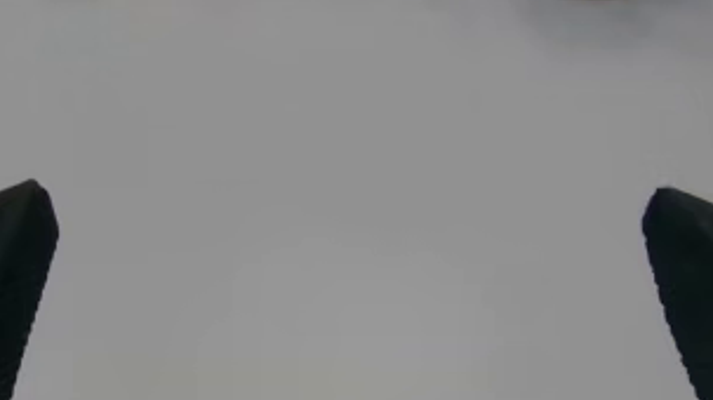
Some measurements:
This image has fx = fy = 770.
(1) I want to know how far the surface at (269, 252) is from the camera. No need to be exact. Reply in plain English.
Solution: 12 inches.
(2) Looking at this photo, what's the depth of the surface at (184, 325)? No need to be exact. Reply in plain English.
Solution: Maybe 11 inches.
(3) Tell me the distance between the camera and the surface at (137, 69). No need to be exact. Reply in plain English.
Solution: That's 16 inches.
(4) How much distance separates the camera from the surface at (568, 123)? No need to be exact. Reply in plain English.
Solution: Its depth is about 16 inches.
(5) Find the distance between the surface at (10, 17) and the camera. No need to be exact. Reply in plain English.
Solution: Maybe 17 inches.
